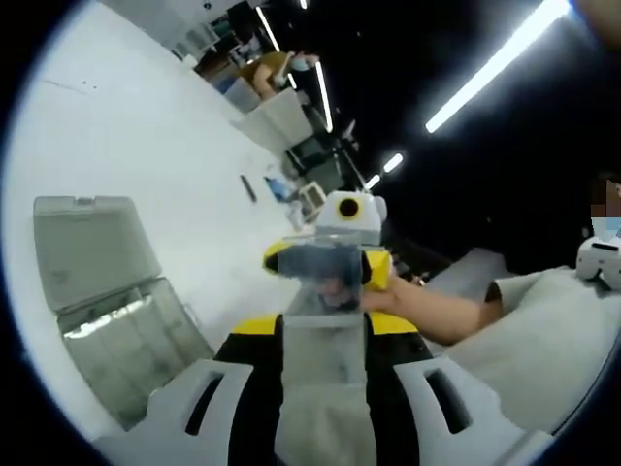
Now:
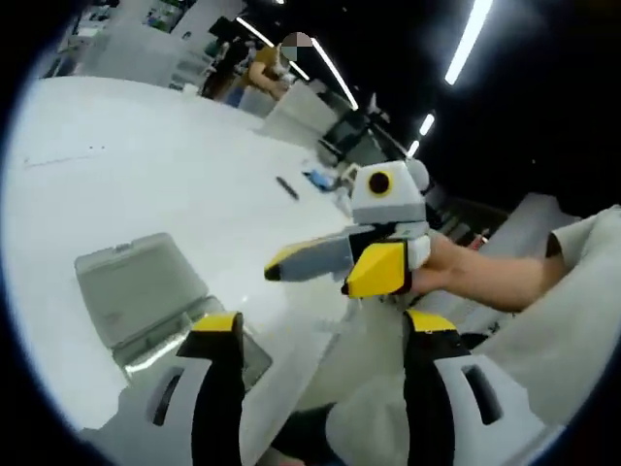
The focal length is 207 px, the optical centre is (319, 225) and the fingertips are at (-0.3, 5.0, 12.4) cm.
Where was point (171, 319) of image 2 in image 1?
[119, 294]
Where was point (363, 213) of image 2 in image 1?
[327, 230]
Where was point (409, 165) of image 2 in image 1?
[375, 199]
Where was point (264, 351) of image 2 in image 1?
[207, 344]
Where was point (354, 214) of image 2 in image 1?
[318, 229]
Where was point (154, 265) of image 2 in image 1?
[113, 230]
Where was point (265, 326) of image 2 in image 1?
[209, 319]
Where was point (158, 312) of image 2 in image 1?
[108, 282]
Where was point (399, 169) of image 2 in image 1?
[367, 200]
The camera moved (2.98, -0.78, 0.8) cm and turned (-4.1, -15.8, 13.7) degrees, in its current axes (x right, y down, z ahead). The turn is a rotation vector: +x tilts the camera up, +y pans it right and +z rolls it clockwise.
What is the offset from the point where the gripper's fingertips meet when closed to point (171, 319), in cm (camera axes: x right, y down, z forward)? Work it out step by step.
In image 1: (119, 294)
Lens distortion: too large to triangulate
Estimated depth ≈ 16.7 cm
Right of the camera ≈ -16.5 cm
Down from the camera ≈ 10.5 cm
From the fingertips = (right, down, depth) - fingertips = (-16.5, 10.5, 16.7) - (-0.3, 5.0, 12.4) = (-16.2, 5.5, 4.3) cm
If I closed now, would that point be between the fingertips? no
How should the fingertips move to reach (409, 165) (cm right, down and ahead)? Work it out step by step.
In image 1: (375, 199)
Lens distortion: too large to triangulate
Estimated depth ≈ 20.3 cm
Right of the camera ≈ 9.8 cm
Down from the camera ≈ -6.5 cm
From the fingertips = (right, down, depth) - fingertips = (9.8, -6.5, 20.3) - (-0.3, 5.0, 12.4) = (10.1, -11.5, 7.9) cm
If I closed now, would that point be between the fingertips? no
